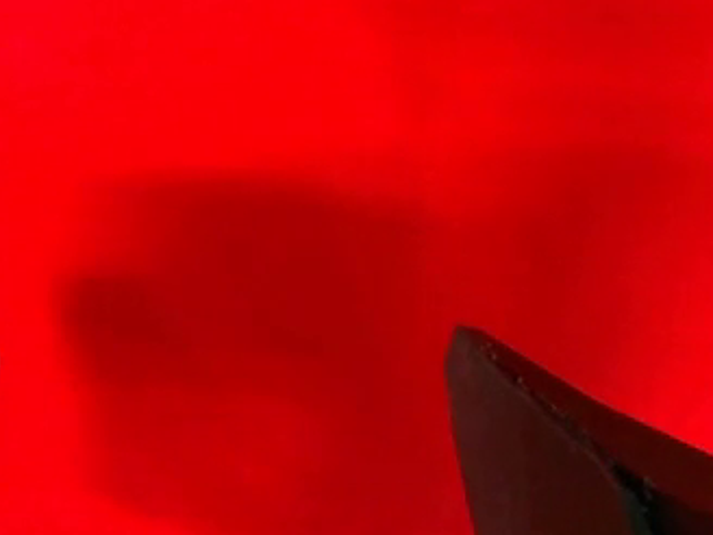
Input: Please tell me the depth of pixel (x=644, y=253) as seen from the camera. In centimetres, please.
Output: about 16.5cm
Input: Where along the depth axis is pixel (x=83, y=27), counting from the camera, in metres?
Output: about 0.150m
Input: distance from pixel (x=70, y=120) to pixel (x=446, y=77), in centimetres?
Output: about 7.2cm
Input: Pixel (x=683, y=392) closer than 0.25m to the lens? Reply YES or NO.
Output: YES
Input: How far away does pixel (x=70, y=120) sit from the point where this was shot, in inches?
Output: about 6.3in
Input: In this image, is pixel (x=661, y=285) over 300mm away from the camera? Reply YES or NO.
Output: NO
